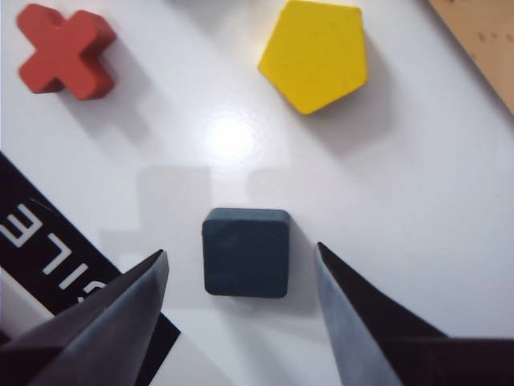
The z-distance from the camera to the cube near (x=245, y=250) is 5 inches.
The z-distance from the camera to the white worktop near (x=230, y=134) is 5 inches.
